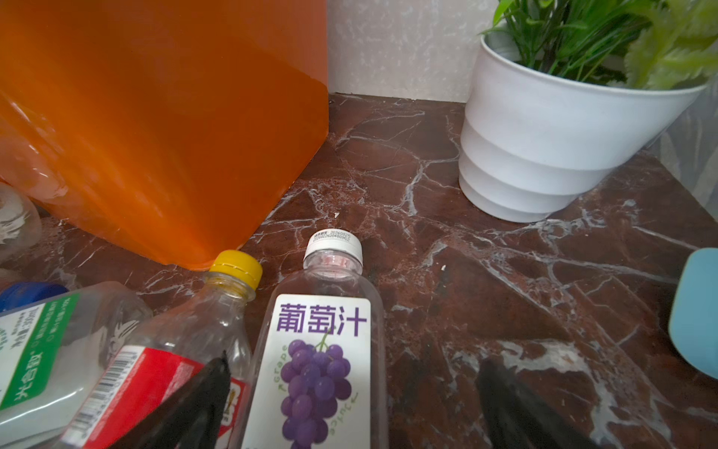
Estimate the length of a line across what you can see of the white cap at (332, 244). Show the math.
Real size ≈ 3.6 cm
Edge pixels: (308, 242), (361, 248)
Size in pixels = √((361 - 308)² + (248 - 242)²) = 53 px
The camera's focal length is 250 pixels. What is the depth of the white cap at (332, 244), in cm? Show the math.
Depth = focal length · real size / size in pixels = 250 · 3.6 / 53 = 17.0 cm
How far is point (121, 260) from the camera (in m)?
0.207
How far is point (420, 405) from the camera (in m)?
0.144
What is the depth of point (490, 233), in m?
0.220
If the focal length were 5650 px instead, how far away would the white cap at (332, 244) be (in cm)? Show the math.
Depth = focal length · real size / size in pixels = 5650 · 3.6 / 53 = 383.8 cm
